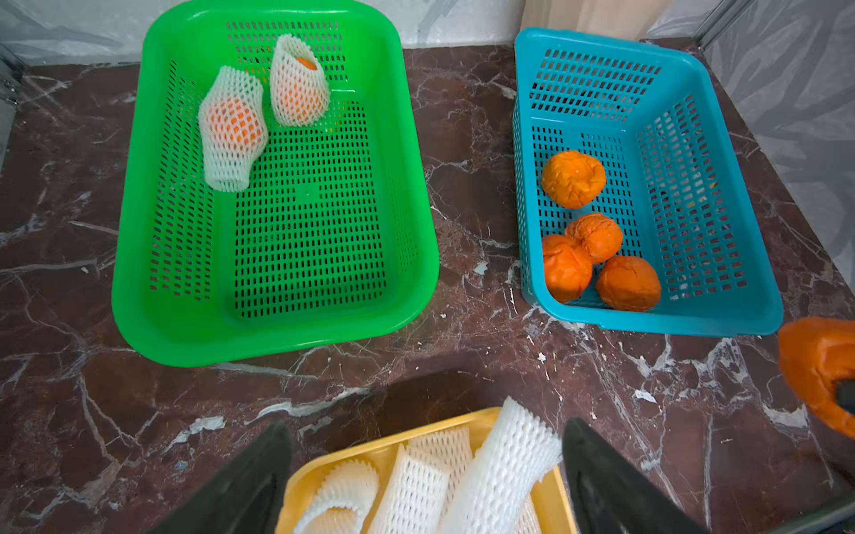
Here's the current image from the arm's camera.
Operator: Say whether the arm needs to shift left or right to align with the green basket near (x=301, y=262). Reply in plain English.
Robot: The side of the gripper that the green basket is on is the left.
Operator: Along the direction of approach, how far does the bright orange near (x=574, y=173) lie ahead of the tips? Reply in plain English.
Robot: Projected onto the approach axis, the distance from the fingertips to the bright orange near (x=574, y=173) comes to 0.33 meters.
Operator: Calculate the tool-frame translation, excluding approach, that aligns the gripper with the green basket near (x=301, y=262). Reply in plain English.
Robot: To center the green basket near (x=301, y=262) on the tool axis, the gripper moves 0.15 meters to the left and 0.07 meters down.
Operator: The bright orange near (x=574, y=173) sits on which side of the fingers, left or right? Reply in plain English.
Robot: With respect to the fingers, the bright orange near (x=574, y=173) is located on the right.
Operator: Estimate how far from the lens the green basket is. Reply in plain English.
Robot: The green basket has a depth from the camera of 0.35 meters.
